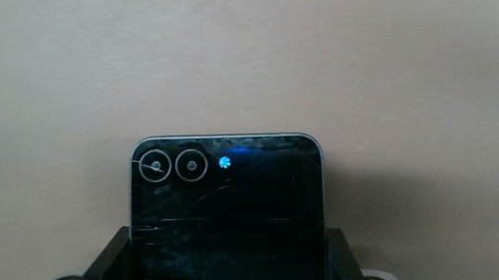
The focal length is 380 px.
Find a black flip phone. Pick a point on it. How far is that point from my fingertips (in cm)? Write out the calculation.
Where the fingertips would meet: pixel (230, 242), depth ~ 16.4 cm
Black flip phone: pixel (228, 206), depth ~ 13.4 cm
Forward = object depth - fingertip depth = 13.4 - 16.4 = -3.0 cm
Right of the fingertips ~ 0.1 cm
Down from the fingertips ~ -2.4 cm
Straight-line distance = sqrt(forward**2 + right**2 + down**2) = sqrt((-3.0)**2 + 0.1**2 + (-2.4)**2) = 3.8 cm
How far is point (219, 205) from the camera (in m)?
0.13
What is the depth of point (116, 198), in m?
0.18
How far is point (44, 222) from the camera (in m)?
0.18
